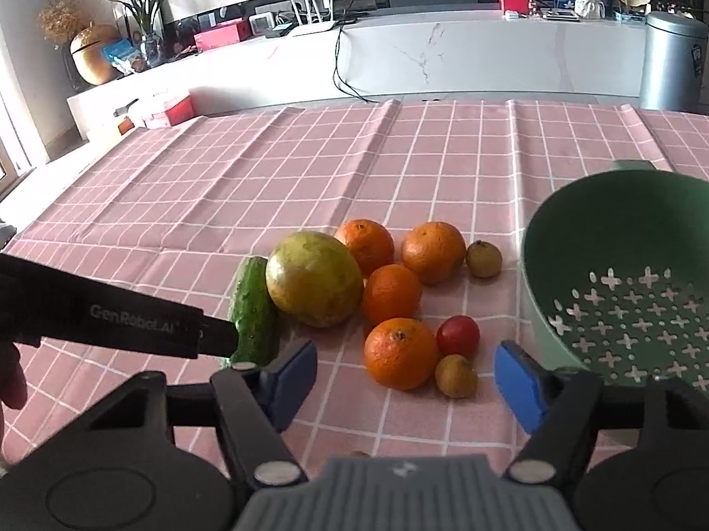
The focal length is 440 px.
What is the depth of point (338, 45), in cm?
163.1
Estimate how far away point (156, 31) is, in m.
1.79
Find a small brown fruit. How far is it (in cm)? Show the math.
Location: (485, 260)
Edge pixels: (484, 241), (484, 278)
Size in the image = 278 - 241 = 37 px
True size ≈ 2.8 cm
Depth = focal length · true size / size in the image = 440 · 2.8 / 37 = 33.3 cm
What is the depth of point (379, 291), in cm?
29.7
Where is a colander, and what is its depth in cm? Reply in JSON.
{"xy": [652, 274], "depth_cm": 29.2}
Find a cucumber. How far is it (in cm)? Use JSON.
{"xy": [253, 313], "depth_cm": 30.0}
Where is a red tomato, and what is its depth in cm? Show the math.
Location: (459, 334)
Edge pixels: (436, 334), (479, 337)
Size in the image = √((479 - 436)² + (337 - 334)²) = 43 px
True size ≈ 2.9 cm
Depth = focal length · true size / size in the image = 440 · 2.9 / 43 = 29.7 cm
